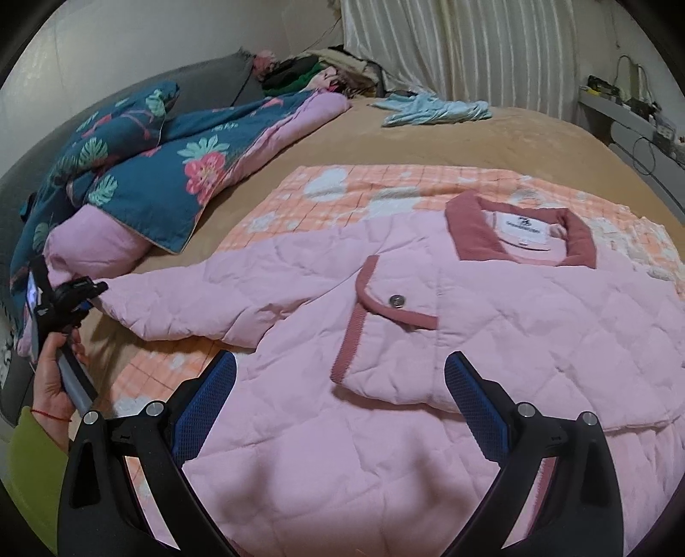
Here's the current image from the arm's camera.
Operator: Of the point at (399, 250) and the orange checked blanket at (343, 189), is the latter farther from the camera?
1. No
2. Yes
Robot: 2.
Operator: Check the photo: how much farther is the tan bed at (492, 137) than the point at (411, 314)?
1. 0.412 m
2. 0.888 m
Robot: 1.
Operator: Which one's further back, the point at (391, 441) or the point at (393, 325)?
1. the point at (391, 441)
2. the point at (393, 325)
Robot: 2.
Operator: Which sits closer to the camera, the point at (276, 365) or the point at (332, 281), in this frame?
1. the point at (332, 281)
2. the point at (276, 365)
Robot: 2.
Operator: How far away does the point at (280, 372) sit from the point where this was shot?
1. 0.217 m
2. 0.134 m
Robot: 1.
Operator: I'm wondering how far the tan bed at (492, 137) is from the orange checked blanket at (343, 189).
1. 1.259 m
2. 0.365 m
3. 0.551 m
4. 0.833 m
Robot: 3.
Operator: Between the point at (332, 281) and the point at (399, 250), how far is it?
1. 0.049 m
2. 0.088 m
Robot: 2.
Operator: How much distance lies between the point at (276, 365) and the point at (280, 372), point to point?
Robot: 0.008 m.
